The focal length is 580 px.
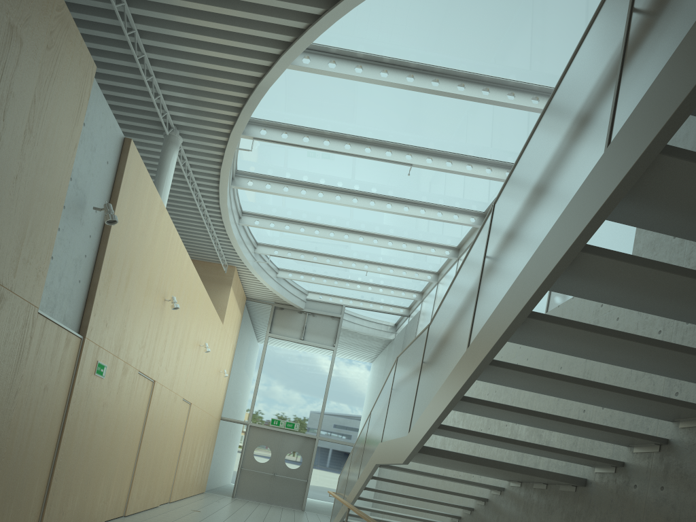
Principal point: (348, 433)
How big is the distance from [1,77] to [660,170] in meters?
3.79

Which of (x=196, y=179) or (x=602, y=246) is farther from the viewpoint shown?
(x=196, y=179)

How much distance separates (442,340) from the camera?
4.43 meters

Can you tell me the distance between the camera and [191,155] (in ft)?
27.5

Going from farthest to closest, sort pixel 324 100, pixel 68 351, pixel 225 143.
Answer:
1. pixel 225 143
2. pixel 324 100
3. pixel 68 351

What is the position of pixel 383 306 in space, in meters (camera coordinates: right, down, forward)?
(1.03, -3.72, 16.94)

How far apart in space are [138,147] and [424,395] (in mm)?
6414

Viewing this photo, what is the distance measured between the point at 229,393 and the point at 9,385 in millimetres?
12031

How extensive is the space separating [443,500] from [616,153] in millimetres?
7480

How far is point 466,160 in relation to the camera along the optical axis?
8444mm

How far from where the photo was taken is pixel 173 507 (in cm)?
1091

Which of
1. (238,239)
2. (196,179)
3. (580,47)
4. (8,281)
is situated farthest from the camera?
(238,239)

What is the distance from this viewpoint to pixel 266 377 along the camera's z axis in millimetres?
16494

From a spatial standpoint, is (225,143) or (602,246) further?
(225,143)

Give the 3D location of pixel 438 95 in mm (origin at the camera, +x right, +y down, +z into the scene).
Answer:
(1103, -4145, 7074)

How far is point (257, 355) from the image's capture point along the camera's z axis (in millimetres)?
16509

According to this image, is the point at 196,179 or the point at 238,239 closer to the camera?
the point at 196,179

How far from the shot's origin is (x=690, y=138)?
4406 mm

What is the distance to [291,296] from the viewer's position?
628 inches

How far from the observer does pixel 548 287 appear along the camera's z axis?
8.41 feet

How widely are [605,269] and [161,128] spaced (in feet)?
23.5

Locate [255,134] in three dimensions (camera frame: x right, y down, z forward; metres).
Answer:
(-1.30, -4.23, 8.17)

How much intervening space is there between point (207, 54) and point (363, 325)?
36.0ft
